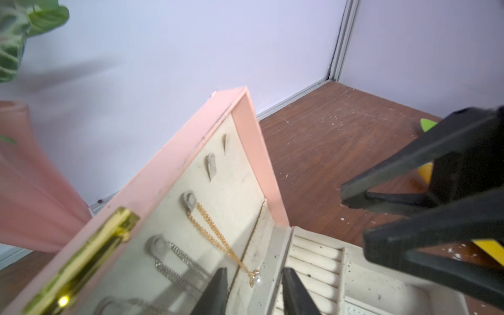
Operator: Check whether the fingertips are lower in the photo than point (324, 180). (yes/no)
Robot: Yes.
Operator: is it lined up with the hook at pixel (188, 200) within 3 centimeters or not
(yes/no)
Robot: No.
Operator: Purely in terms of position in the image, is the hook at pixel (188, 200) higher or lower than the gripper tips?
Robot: Higher.
